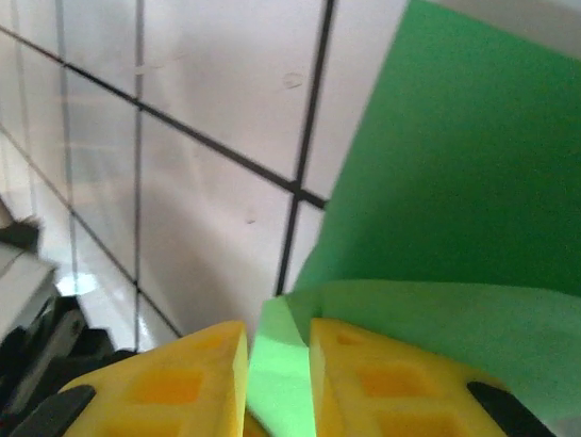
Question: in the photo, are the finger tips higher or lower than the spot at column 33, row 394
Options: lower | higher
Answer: higher

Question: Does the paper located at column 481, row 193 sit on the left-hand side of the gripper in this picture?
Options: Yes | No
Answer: No

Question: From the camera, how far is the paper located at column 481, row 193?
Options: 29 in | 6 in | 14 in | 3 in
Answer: 3 in

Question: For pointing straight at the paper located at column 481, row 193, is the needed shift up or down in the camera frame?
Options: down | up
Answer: up

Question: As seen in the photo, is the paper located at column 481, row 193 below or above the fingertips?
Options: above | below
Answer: above

